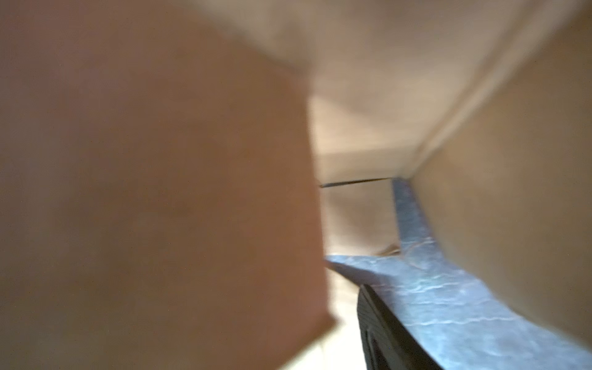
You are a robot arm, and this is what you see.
how much deeper in the frame is the spot at pixel (351, 218) than the spot at pixel (363, 314)
Measure in inches. Leave out the unit.
Answer:
2.4
Given 4 inches, is the spot at pixel (392, 229) nearer the camera than that? (Y/N)
Answer:
N
Between the spot at pixel (351, 218) and the spot at pixel (516, 319), what's the distance? Measure in inches. Leave out the unit.
Answer:
3.9
Camera distance of the spot at pixel (516, 319)? Measure in inches. Leave out the unit.
Answer:
4.4
Any idea how far the spot at pixel (438, 317) is from the spot at pixel (468, 299)? Measure in inches. Leave out the unit.
Answer:
0.8
What's the z-distance of the spot at pixel (438, 317) from the camera? Measure in inches. Leave out the unit.
Answer:
4.9
